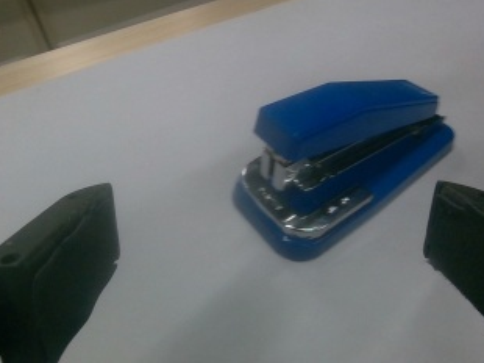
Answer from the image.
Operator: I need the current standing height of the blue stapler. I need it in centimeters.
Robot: Its top is 5.9 centimetres up.
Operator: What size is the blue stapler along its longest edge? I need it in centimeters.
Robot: I'd guess 11.4 centimetres.
